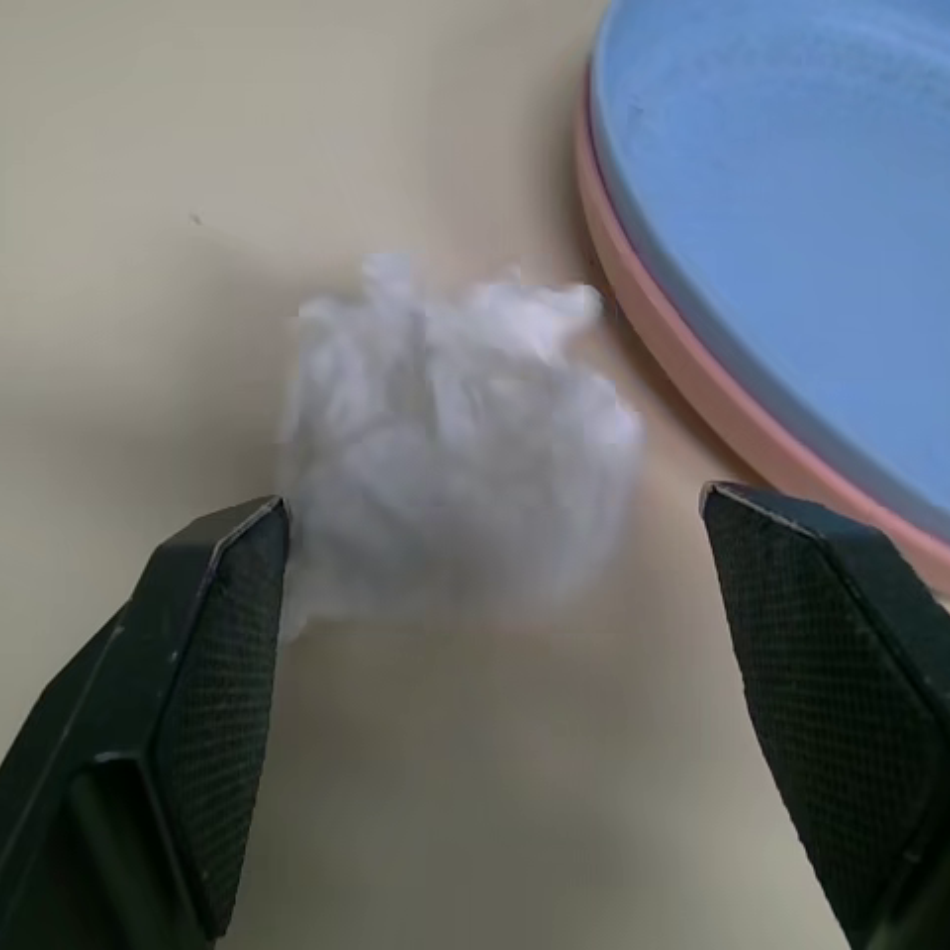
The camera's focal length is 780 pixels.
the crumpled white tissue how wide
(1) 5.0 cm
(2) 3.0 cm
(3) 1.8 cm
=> (1) 5.0 cm
